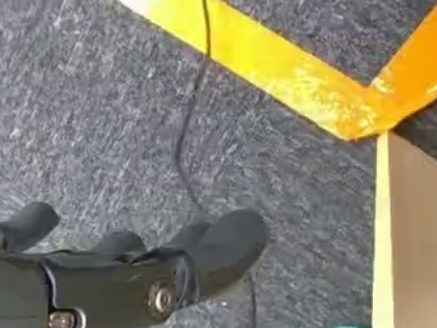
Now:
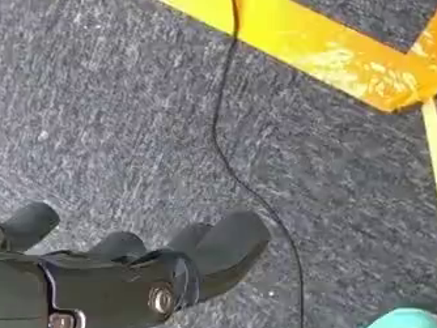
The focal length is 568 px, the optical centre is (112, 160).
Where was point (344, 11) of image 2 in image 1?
[312, 41]
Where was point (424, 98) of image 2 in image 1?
[380, 131]
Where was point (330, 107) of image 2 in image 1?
[292, 131]
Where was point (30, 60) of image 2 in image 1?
[8, 59]
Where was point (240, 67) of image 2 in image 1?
[210, 85]
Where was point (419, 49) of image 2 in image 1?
[379, 83]
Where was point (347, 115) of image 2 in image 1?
[307, 140]
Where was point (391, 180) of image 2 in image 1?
[344, 206]
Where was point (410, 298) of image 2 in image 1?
[353, 318]
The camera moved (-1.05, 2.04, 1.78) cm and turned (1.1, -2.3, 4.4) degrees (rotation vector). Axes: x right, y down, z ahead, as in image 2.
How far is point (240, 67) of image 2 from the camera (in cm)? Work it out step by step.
In image 1: (210, 85)
Lens distortion: small
With the camera's turn undone = (210, 85) rotated by (-1.1, 2.3, -4.4) degrees = (228, 87)
Parallax in y = 87 − 67 = 20 px
Pixels from centre = 87 − 160 = -73 px
Depth = (focal length × move down − pixels from centre × move ahead) ÷ parallax = (568 × 2.04 − (-73) × 1.78) ÷ 20 = (1158.72 − (-129.94)) ÷ 20 = 1288.66 ÷ 20 = 64.4 cm
